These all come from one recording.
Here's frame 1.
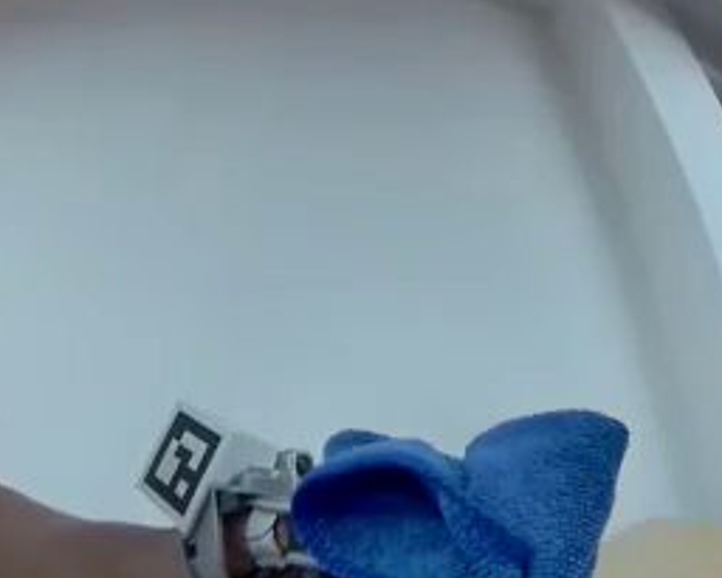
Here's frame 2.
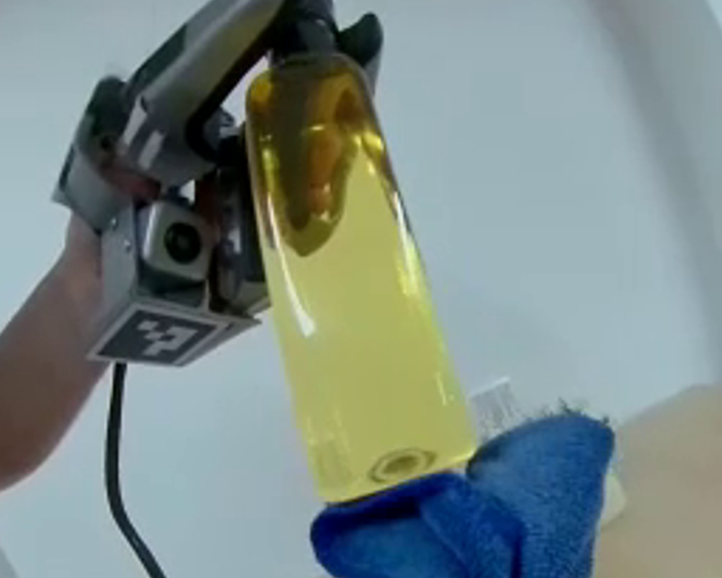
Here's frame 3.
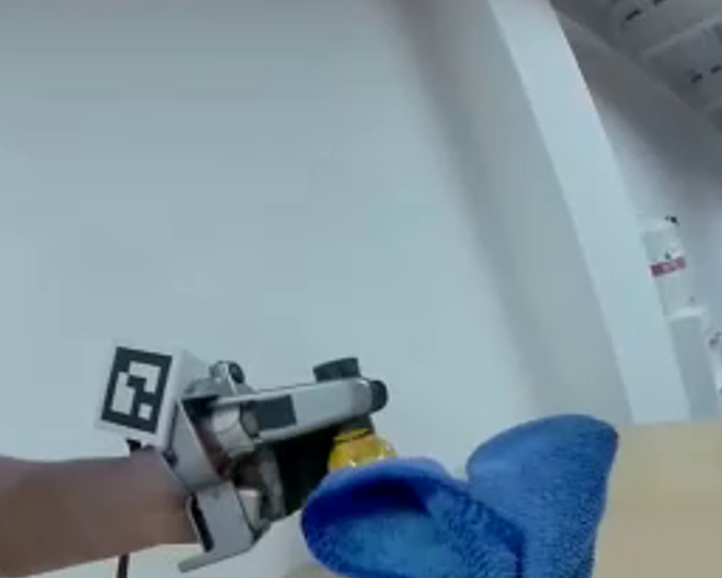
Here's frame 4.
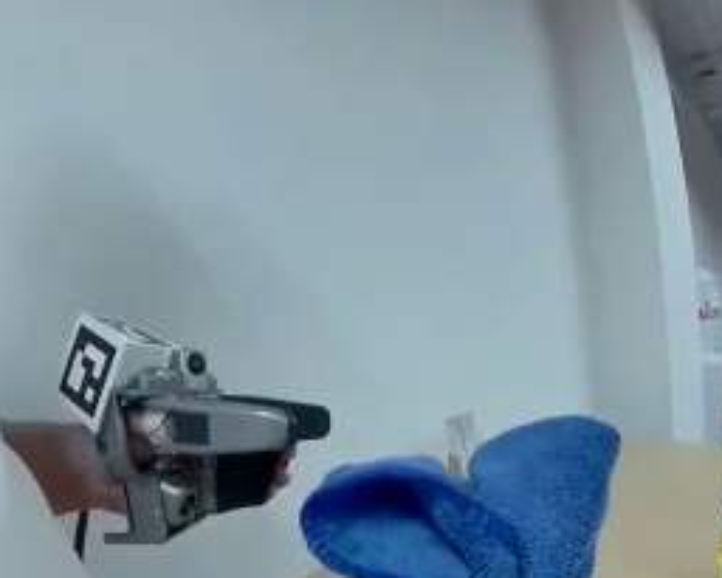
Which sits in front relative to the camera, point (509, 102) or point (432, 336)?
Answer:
point (432, 336)
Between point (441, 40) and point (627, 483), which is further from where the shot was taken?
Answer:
point (441, 40)
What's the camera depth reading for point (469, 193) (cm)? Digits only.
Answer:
107.0
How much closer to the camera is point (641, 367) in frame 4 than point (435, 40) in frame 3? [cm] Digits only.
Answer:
28.9
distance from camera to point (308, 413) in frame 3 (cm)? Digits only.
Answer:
27.1
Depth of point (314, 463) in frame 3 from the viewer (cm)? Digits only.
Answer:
31.3
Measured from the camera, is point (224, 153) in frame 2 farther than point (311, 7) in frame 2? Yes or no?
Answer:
Yes
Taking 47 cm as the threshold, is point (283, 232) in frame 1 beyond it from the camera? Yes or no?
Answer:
Yes
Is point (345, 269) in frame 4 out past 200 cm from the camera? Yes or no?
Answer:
No
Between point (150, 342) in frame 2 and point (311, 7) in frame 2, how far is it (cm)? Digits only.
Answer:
15.4
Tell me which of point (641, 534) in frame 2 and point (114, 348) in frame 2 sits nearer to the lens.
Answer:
point (114, 348) in frame 2
